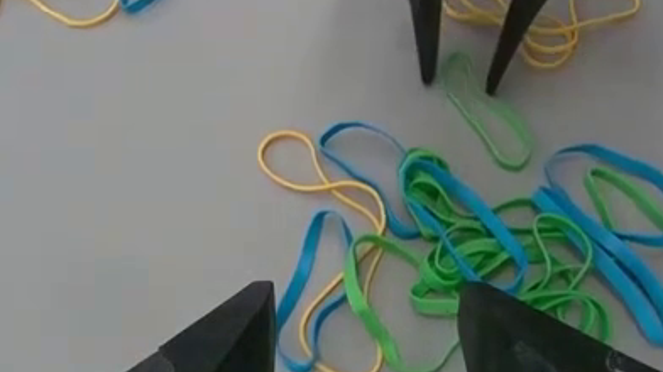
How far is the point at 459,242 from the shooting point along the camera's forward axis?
24.5 centimetres

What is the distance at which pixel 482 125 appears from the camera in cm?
29.1

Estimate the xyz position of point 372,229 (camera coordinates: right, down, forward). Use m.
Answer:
(0.019, 0.020, 0.258)

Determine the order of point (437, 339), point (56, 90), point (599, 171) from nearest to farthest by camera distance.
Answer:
point (437, 339), point (599, 171), point (56, 90)

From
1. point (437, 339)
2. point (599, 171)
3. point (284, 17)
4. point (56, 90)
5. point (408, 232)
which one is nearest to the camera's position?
point (437, 339)

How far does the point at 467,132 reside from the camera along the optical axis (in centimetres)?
28.9

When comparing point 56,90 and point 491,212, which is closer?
point 491,212

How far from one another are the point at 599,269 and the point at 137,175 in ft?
0.73

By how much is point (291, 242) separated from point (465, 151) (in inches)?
3.99

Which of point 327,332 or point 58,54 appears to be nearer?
point 327,332

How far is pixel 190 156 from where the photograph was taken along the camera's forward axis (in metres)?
0.28

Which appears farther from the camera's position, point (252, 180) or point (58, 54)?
point (58, 54)

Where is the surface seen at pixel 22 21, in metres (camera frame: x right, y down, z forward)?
(-0.191, -0.102, 0.336)

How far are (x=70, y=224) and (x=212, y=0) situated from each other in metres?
0.17

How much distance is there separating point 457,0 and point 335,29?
0.08 m

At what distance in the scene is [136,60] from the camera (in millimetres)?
318

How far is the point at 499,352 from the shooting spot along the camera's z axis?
86 millimetres

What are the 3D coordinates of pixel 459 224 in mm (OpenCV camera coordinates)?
(57, 17, 246)

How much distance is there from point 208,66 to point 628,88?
0.763 feet

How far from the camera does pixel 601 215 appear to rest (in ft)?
0.86

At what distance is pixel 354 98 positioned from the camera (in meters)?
0.30

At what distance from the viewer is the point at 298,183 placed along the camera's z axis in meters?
0.27

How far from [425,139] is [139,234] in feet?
0.49
